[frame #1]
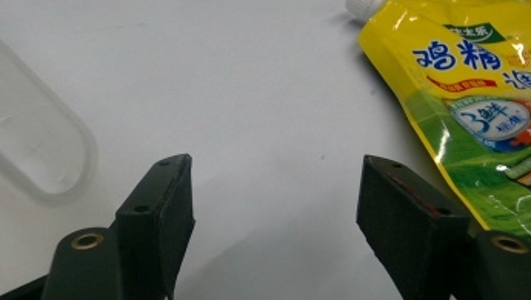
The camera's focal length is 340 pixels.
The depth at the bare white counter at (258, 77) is 184 millimeters.
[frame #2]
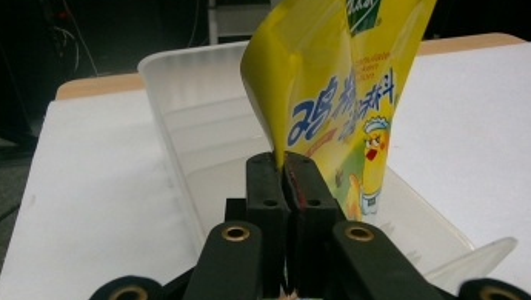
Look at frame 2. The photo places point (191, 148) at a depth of 260 millimeters.
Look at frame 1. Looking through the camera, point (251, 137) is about 155 millimeters away.
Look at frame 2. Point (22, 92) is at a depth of 1234 millimeters.
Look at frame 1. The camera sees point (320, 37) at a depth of 212 millimeters.
